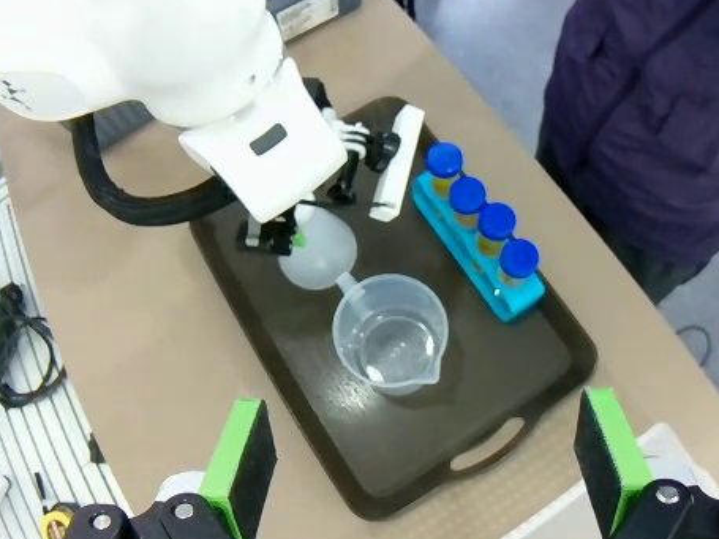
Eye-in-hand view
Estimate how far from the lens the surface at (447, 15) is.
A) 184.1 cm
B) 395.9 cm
A) 184.1 cm
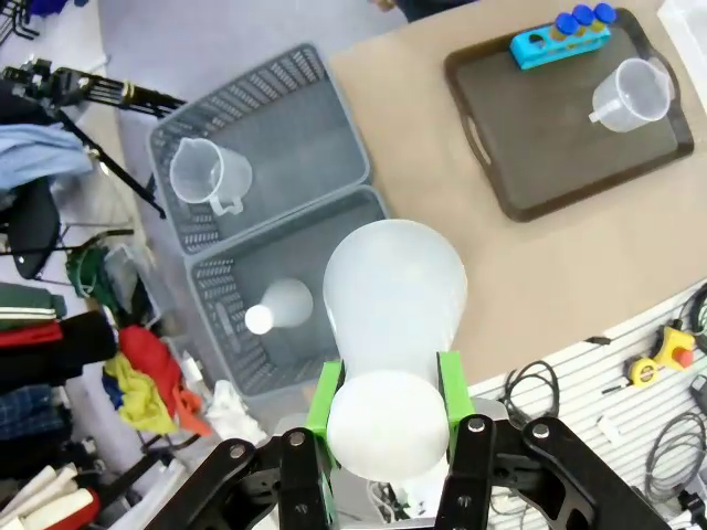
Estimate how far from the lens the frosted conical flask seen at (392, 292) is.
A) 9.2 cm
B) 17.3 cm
B) 17.3 cm
